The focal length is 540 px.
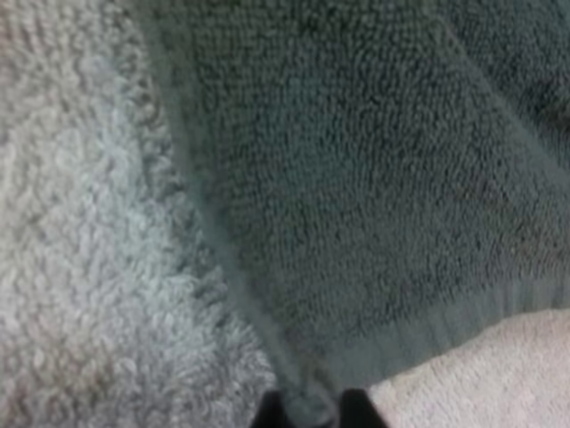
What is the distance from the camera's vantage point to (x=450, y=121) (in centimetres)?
12.5

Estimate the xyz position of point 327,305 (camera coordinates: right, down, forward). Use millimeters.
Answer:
(7, 18, 118)

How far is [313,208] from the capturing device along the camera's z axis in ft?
0.368

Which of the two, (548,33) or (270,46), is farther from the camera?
(548,33)

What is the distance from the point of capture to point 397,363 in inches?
5.13

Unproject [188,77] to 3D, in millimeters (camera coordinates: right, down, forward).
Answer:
(-19, -25, 94)

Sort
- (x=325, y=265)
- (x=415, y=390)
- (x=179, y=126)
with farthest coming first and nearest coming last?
(x=415, y=390) > (x=325, y=265) > (x=179, y=126)

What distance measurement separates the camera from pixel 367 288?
0.123 metres

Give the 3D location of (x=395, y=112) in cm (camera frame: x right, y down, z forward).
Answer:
(2.2, -2.4, 11.8)

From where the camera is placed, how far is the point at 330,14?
4.12 inches

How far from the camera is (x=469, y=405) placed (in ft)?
0.514

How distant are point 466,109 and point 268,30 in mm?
52

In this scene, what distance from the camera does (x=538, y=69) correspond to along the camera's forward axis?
0.139m

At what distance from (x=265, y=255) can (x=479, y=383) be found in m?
0.083

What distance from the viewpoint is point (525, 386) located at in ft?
0.553

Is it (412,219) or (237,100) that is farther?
(412,219)

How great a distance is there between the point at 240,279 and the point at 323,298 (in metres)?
0.021

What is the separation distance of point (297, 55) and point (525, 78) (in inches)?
2.68

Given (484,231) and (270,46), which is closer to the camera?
(270,46)

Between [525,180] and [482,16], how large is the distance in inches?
1.65

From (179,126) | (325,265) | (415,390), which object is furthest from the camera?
(415,390)

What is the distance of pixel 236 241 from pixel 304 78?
0.111 feet

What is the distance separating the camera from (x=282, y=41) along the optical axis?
101mm
